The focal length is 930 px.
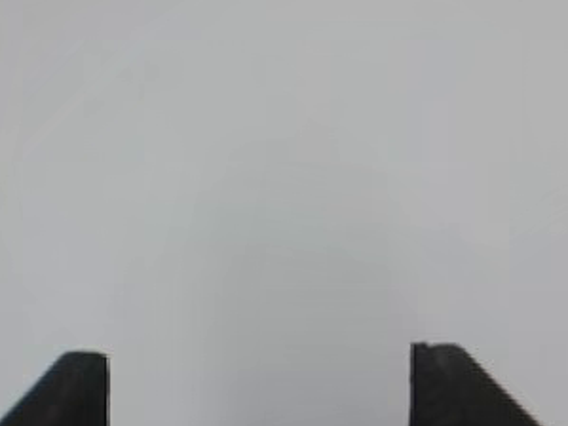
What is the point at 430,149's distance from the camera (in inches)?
17.66

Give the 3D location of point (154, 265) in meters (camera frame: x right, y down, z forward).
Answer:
(-0.056, 0.023, 0.405)

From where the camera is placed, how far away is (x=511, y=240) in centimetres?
42.1

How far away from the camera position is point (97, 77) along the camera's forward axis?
1.524 ft

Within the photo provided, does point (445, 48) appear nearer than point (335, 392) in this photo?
No

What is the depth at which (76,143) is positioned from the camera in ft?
1.44

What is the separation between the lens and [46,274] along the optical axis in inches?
15.71

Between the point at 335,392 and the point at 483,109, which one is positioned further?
the point at 483,109

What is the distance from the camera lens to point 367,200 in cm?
43.0

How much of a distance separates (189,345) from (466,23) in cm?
23.6

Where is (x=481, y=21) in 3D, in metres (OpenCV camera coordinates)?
(0.105, -0.102, 0.500)

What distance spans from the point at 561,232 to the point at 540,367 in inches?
2.75

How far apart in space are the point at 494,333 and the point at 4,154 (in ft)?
0.77

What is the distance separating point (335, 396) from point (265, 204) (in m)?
0.10

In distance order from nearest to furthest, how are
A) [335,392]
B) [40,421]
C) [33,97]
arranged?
[40,421] < [335,392] < [33,97]

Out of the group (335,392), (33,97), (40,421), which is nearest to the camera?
(40,421)

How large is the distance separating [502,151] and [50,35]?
0.771ft

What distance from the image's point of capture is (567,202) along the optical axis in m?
0.43

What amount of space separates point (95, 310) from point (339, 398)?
10.8 cm

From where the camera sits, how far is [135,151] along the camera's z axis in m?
0.44

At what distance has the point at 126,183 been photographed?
16.88 inches

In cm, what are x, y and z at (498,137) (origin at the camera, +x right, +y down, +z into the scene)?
(10.4, -3.6, 45.5)

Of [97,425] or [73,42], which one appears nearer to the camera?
[97,425]
